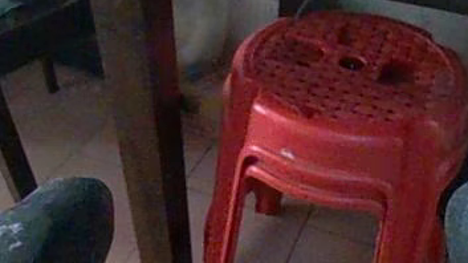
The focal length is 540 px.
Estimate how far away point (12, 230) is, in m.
0.07
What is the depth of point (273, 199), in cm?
105.1
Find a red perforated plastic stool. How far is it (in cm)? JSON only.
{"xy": [345, 112], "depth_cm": 57.7}
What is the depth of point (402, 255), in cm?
66.0
